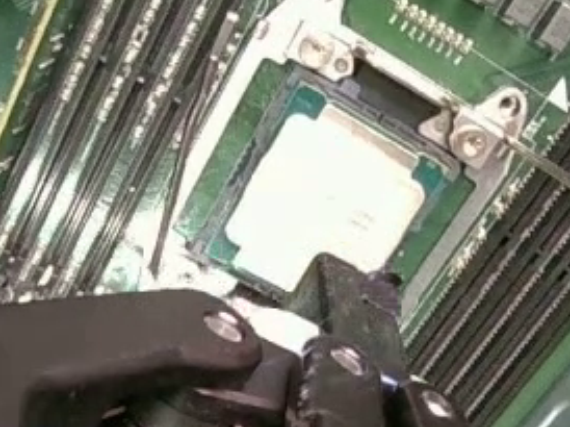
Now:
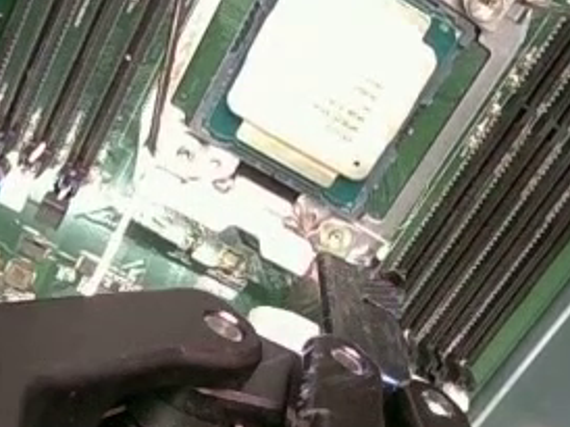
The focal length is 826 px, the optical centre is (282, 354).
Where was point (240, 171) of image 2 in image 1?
[237, 292]
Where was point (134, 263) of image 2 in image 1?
hidden
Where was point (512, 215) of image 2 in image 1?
[498, 328]
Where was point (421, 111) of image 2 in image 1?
[410, 237]
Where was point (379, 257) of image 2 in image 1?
hidden
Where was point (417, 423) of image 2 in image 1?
on the gripper
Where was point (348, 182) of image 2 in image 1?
hidden
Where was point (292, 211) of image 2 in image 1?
hidden
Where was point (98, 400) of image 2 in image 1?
on the gripper
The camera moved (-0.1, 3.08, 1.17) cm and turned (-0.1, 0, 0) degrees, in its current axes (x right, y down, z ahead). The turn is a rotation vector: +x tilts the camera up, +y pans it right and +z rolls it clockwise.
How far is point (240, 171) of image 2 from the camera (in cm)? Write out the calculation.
Same point in image 1: (237, 292)
Lens distortion: small
With the camera's turn undone = (237, 292) rotated by (0.1, 0, 0) degrees = (237, 291)
Disparity in y = 291 − 171 = 120 px
Pixels from centre = 291 − 354 = -63 px
Depth = (focal length × move down − pixels from centre × move ahead) / disparity = (826 × 3.08 − (-63) × 1.17) / 120 = (2544.08 − (-73.71)) / 120 = 2617.79 / 120 = 21.8 cm
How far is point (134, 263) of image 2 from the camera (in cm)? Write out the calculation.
Same point in image 1: hidden, so can't triangulate
Estimated depth ≈ 23.7 cm
